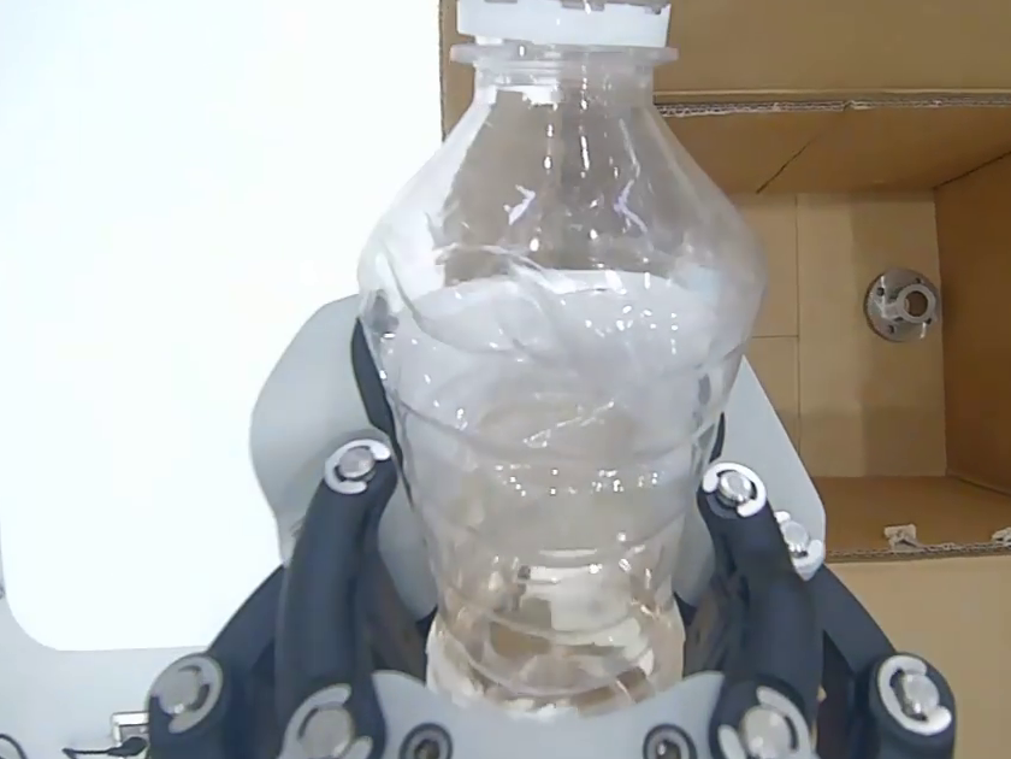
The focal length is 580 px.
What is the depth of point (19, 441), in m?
0.426
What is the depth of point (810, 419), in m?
0.451
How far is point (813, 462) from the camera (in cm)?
45.0
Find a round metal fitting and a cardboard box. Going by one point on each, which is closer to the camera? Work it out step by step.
Round metal fitting: pixel (904, 300), depth ~ 44.7 cm
Cardboard box: pixel (915, 30), depth ~ 24.7 cm
Compare the depths: 24.7 < 44.7
Closer to the camera: cardboard box
